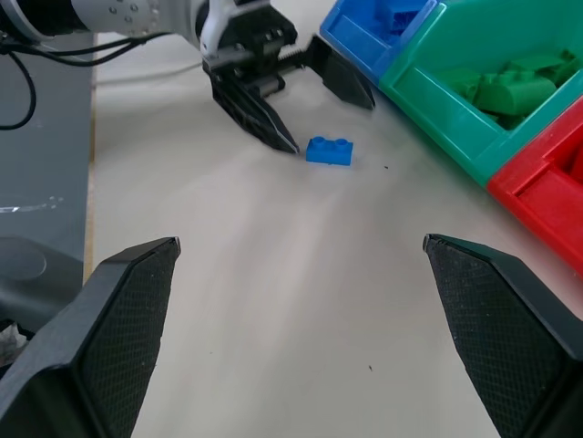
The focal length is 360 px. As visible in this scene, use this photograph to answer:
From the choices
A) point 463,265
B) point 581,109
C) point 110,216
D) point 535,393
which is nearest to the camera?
point 535,393

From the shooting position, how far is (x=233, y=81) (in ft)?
0.807

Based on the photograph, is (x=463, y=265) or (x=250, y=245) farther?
(x=250, y=245)

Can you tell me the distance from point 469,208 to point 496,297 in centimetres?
16.5

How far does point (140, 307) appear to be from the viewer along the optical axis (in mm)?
75

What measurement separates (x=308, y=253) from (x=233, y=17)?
6.49 inches

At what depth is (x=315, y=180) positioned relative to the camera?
0.802 feet

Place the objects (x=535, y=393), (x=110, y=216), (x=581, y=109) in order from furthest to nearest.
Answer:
(x=110, y=216) > (x=581, y=109) > (x=535, y=393)

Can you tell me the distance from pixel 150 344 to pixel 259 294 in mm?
111

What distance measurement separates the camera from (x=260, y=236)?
21.5 cm

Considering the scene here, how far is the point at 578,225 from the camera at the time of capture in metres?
0.164

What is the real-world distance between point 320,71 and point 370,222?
0.145 m

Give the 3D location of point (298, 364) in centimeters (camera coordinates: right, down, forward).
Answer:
(0.6, 6.7, 16.4)

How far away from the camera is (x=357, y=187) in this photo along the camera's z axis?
238mm

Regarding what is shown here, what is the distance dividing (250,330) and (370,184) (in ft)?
0.405

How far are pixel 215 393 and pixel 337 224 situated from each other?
0.114 meters

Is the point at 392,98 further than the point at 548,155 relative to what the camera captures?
Yes

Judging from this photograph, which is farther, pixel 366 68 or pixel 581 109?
pixel 366 68

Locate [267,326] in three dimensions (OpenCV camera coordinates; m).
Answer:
(-0.009, 0.053, 0.177)

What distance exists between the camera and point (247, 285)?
0.193 metres

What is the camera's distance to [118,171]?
260mm

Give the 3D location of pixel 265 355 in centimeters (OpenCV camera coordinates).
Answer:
(-0.9, 6.4, 16.7)

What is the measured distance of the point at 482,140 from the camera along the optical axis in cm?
20.3
